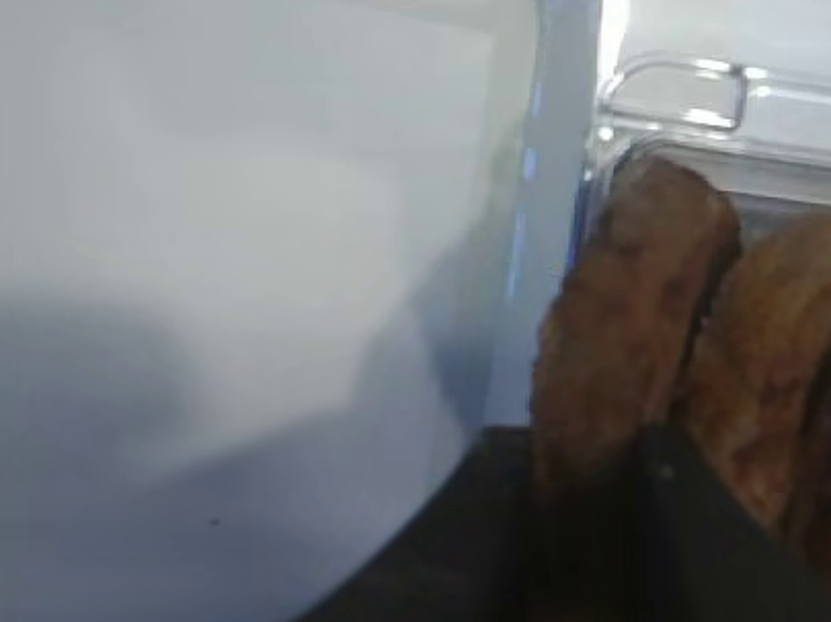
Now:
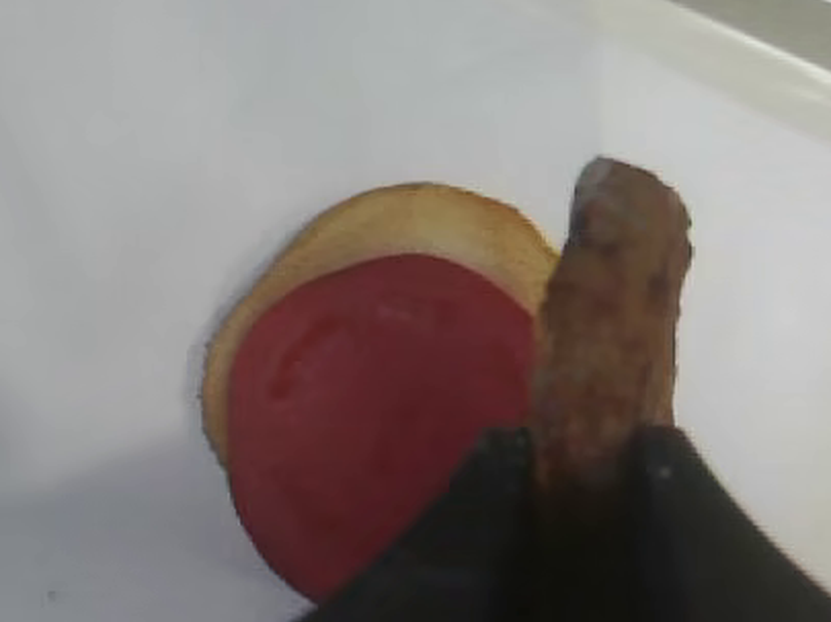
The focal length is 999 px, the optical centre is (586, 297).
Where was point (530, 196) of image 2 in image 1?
out of view
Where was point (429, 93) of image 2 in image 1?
out of view
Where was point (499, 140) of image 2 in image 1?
out of view
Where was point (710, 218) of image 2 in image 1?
out of view
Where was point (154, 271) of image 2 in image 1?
out of view
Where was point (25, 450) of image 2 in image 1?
out of view
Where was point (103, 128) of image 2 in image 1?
out of view
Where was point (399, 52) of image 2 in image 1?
out of view
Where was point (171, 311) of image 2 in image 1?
out of view
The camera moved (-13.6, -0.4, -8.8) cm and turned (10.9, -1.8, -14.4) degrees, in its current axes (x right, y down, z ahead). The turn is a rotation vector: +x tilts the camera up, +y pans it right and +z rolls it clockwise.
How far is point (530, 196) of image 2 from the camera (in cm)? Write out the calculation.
In image 1: out of view, so can't triangulate
Depth by eye ≈ 26.1 cm
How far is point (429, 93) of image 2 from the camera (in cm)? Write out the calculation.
In image 1: out of view, so can't triangulate
Depth by eye ≈ 25.9 cm
